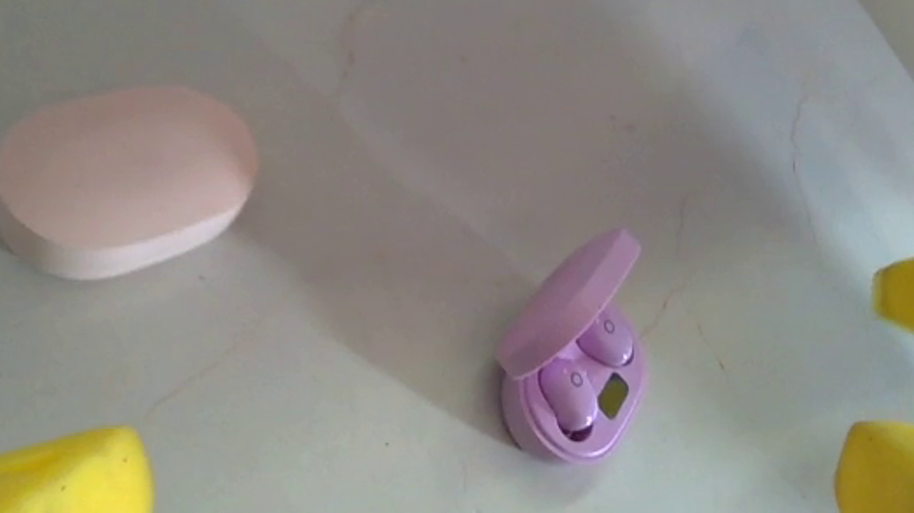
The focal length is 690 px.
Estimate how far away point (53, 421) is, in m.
0.149
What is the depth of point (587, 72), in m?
0.326
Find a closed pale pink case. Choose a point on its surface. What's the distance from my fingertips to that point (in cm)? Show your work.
Where the fingertips would meet: at (492, 460), depth: about 9.4 cm
Closed pale pink case: at (123, 177), depth: about 15.6 cm
Ahead = object depth - fingertip depth = 15.6 - 9.4 = 6.2 cm
Right of the fingertips: about -8.3 cm
Down from the fingertips: about -4.1 cm
Straight-line distance = sqrt(ahead^2 + right^2 + down^2) = sqrt(6.2^2 + (-8.3)^2 + (-4.1)^2) = 11.1 cm
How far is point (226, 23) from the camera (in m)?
0.226
